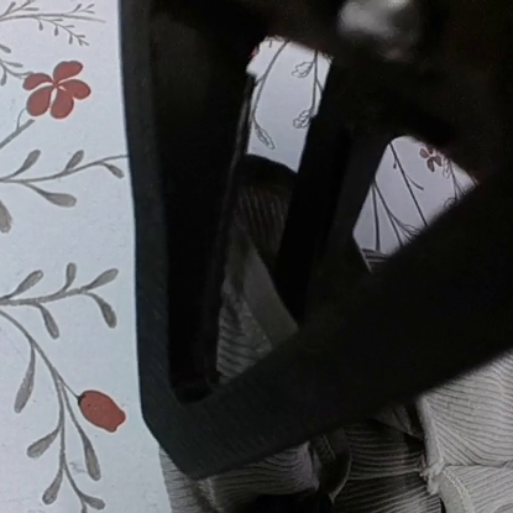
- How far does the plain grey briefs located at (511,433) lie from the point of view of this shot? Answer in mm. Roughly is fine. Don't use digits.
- one hundred twenty millimetres
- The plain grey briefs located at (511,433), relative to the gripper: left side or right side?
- right
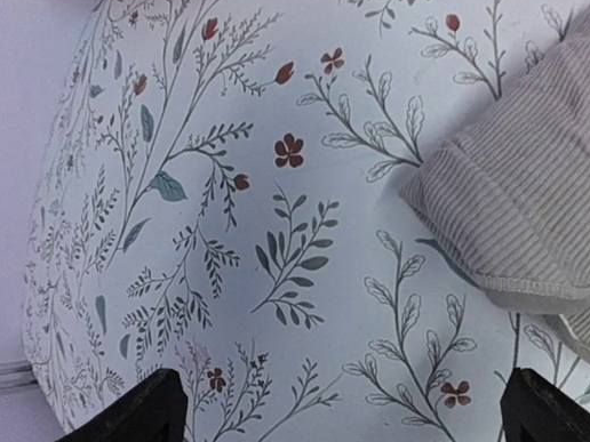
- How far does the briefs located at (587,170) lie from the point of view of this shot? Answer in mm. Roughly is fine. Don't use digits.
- eighty-six millimetres
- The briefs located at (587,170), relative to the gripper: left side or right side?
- right
